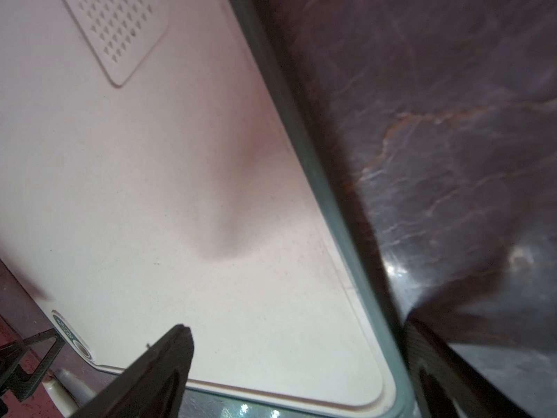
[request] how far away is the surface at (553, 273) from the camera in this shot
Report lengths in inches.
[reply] 2.5 inches from the camera.
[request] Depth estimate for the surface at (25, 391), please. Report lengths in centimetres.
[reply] The surface at (25, 391) sits about 29.2 centimetres away.
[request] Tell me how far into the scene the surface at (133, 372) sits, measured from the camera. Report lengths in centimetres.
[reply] Roughly 7.3 centimetres from the viewpoint.
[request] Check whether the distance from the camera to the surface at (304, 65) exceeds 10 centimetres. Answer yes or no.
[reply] No
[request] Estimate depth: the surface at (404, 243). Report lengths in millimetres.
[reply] About 78 millimetres from the camera.
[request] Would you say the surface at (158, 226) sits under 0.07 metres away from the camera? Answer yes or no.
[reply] No
